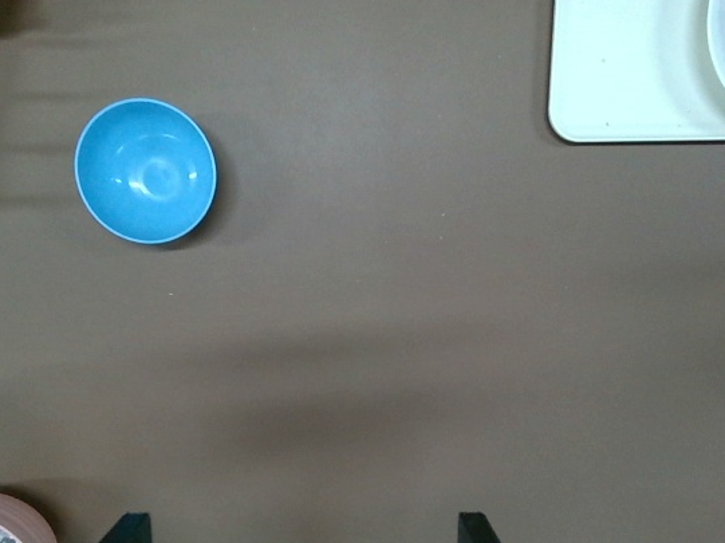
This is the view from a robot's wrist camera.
Q: Measure the width of the blue bowl from the image. A rough figure will do.
A: 130 mm
Q: What's the depth to the blue bowl? A rough figure will do.
A: 527 mm
